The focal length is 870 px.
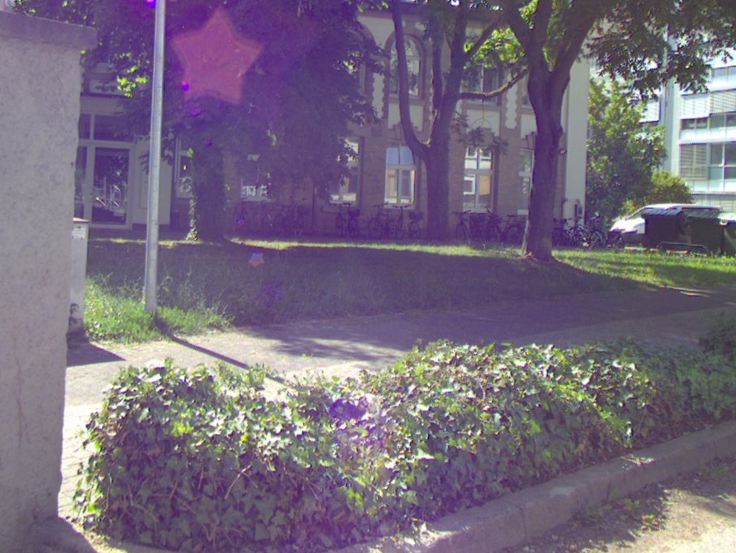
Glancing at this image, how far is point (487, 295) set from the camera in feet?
38.7

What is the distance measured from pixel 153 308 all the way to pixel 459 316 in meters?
3.45

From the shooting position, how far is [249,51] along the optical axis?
43.0 ft

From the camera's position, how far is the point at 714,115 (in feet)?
187

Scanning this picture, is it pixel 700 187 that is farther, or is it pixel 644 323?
pixel 700 187

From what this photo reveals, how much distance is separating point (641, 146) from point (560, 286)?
38.1 meters

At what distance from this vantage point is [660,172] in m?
55.1

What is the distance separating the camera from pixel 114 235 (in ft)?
67.2

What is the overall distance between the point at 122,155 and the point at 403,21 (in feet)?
34.0

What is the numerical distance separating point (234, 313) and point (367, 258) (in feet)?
22.9

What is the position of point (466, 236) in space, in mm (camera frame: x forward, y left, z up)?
(25226, -2650, 1106)

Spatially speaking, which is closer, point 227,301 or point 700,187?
point 227,301

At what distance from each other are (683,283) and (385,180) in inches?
582

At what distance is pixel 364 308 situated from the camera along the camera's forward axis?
9.95 m

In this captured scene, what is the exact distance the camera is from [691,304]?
12320 mm

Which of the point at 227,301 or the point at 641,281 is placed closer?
the point at 227,301

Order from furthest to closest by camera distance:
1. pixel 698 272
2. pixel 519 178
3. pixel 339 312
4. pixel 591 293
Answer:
pixel 519 178 > pixel 698 272 > pixel 591 293 > pixel 339 312

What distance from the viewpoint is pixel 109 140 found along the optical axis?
23.8 m

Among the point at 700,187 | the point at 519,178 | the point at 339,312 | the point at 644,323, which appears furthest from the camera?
the point at 700,187

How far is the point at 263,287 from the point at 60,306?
3.43 meters

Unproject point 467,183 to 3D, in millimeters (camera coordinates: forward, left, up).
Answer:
(31236, -3371, 3161)

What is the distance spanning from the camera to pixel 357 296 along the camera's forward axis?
1016 centimetres

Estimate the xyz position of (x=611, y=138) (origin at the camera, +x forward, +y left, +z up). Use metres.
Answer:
(46.03, -12.02, 6.80)
